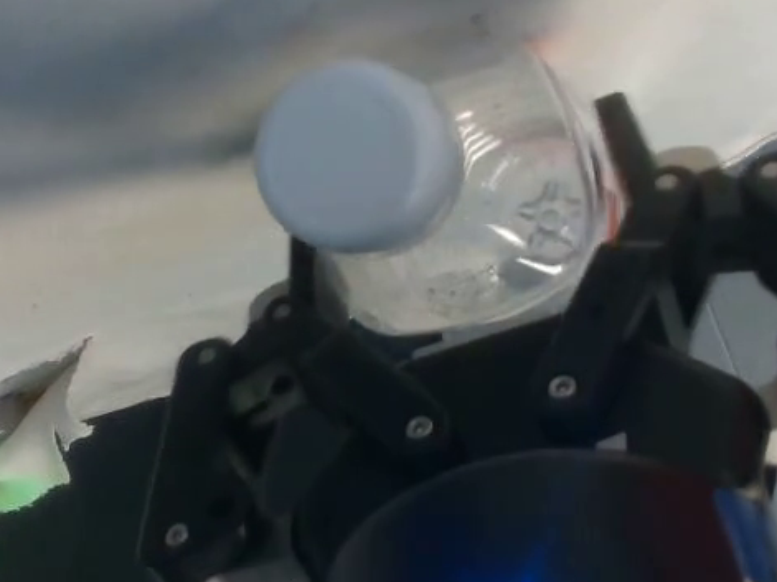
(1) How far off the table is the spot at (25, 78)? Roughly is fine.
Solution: 0 mm
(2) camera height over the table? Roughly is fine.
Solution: 69 mm
